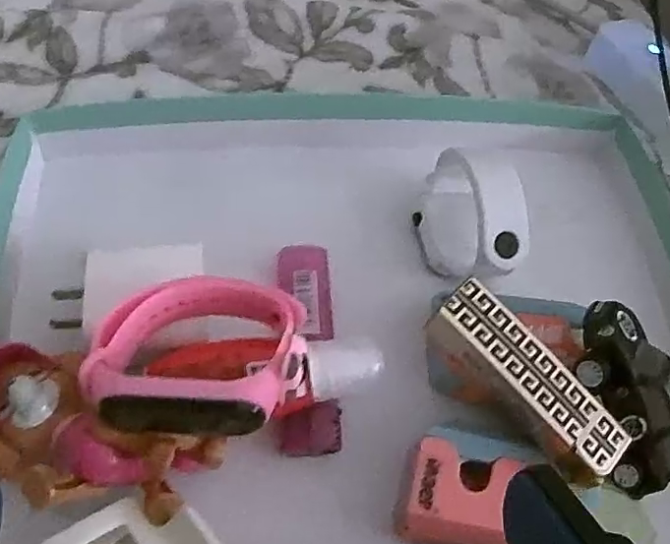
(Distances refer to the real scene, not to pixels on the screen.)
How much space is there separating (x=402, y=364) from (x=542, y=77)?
216 millimetres

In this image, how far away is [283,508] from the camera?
0.640 ft

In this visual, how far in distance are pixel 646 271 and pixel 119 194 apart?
0.253 metres

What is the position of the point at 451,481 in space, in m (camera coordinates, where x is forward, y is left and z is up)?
(0.186, -0.039, -0.067)

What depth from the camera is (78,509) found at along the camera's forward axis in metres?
0.184

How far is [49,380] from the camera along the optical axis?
0.172 meters

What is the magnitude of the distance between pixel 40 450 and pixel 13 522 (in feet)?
0.140

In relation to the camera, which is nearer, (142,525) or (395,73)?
(142,525)

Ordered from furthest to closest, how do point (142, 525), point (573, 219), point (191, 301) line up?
point (573, 219), point (191, 301), point (142, 525)

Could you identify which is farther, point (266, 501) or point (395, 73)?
point (395, 73)

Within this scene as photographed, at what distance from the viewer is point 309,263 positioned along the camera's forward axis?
236 millimetres

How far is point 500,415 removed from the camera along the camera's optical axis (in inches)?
8.40

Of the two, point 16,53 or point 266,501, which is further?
point 16,53

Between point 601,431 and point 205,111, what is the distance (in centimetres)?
20.5

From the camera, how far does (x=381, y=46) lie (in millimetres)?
335

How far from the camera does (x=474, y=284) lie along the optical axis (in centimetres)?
20.4

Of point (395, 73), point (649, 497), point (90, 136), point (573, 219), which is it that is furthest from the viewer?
point (395, 73)

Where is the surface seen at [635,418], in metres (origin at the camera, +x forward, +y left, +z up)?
(0.192, -0.108, -0.050)

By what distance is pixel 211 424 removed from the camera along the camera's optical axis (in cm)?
16.0

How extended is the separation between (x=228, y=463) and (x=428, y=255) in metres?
0.116

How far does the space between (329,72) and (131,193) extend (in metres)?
0.130

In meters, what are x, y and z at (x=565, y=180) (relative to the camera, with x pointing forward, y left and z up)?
(0.294, -0.119, 0.047)

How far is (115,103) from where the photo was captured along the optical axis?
246 millimetres
